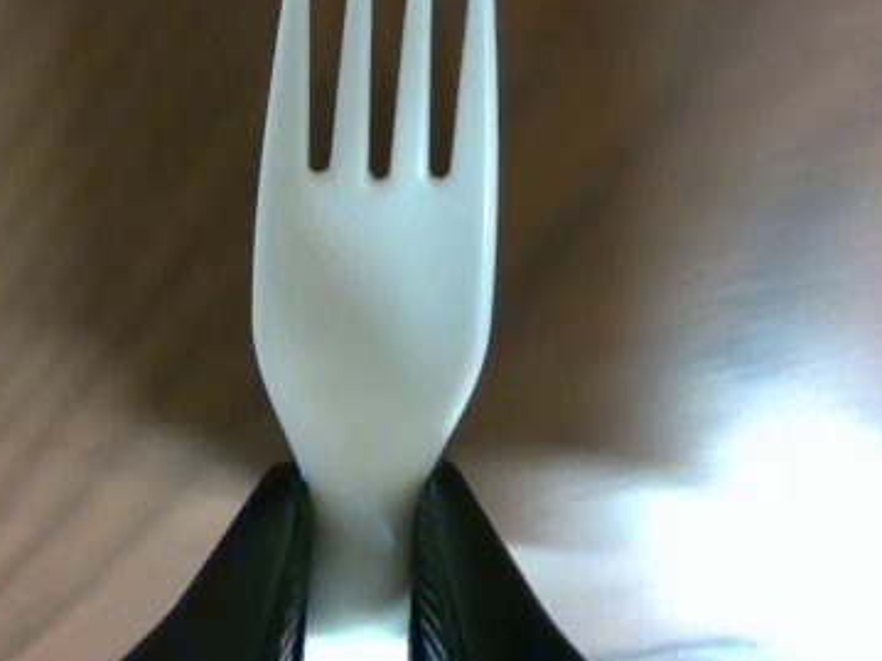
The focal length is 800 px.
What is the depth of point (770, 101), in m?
0.079
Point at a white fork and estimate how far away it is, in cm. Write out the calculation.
Position in the image: (372, 246)
Edges: (254, 302), (490, 312)
Size in pixels = √((490 − 254)² + (312 − 302)²) = 236 px
Actual size ≈ 2.6 cm
Distance from the camera = focal length × actual size / size in pixels = 800 × 2.6 / 236 = 8.8 cm
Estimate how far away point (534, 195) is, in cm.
8.5
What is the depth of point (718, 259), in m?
0.084
